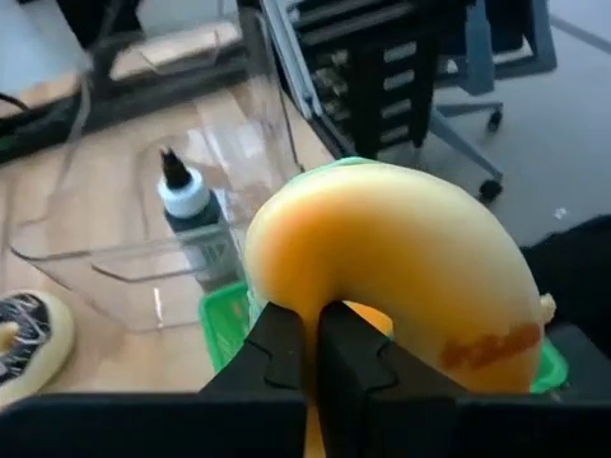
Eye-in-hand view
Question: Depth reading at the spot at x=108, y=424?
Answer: 33 mm

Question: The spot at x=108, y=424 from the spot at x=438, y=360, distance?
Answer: 83 mm

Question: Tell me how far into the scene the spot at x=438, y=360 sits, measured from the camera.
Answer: 100 mm

